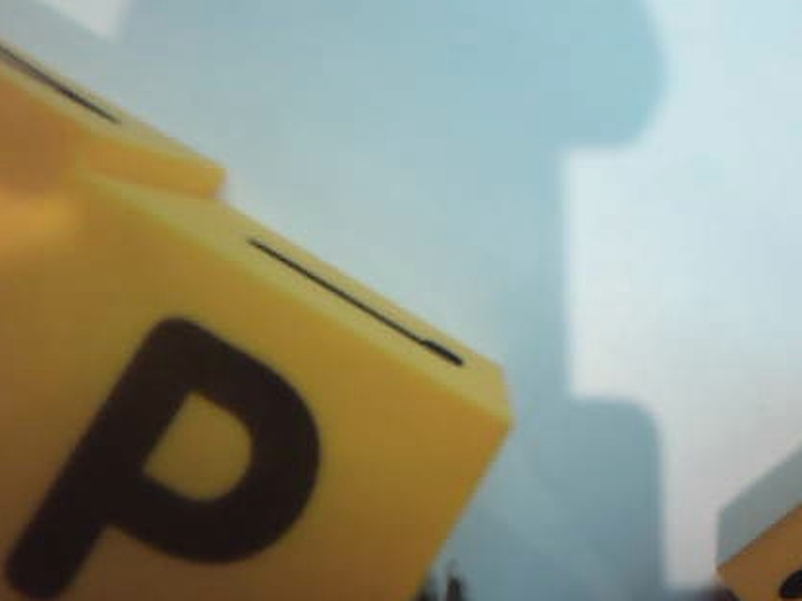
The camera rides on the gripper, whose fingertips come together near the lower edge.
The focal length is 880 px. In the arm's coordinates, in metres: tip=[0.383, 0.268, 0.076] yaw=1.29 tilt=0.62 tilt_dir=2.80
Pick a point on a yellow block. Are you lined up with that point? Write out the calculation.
Yellow block: at (188, 462)
Spot straight below the gripper: (453, 513)
Error right in the image ≈ -0.026 m
Error up in the image ≈ 0.015 m
Image right, in the arm's axes = (cos(yaw), sin(yaw)) = (cos(1.29), sin(1.29)) = (0.277, 0.961)
Image up, in the arm's axes = (-sin(yaw), cos(yaw)) = (-0.961, 0.277)
Move = error right · image right + error up · image up = -0.026 · (0.277, 0.961) + 0.015 · (-0.961, 0.277) = (-0.022, -0.021) m
Goal = tip + move = (0.383, 0.268) + (-0.022, -0.021) = (0.361, 0.247) m
Distance to move = √((-0.022)² + (-0.021)²) = 0.030 m
Lined up (within 0.02 m)? 0.030 ≥ 0.02, so no
